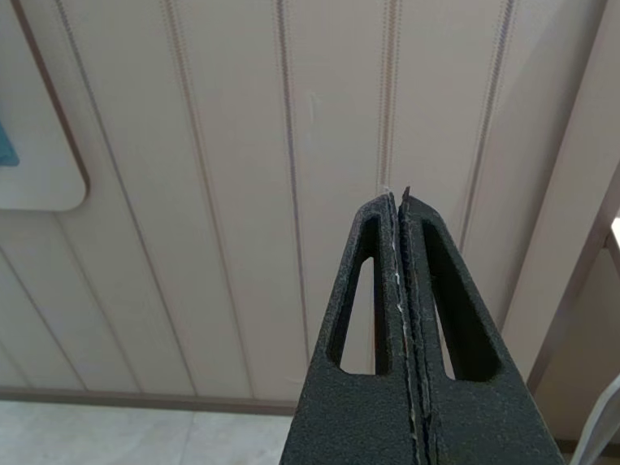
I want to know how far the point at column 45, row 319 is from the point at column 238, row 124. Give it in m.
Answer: 0.522m
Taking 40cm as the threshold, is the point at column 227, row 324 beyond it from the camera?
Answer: yes
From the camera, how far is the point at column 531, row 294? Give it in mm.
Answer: 649mm
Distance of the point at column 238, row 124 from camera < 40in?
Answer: yes
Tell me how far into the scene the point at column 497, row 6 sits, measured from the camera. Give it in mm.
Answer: 502mm
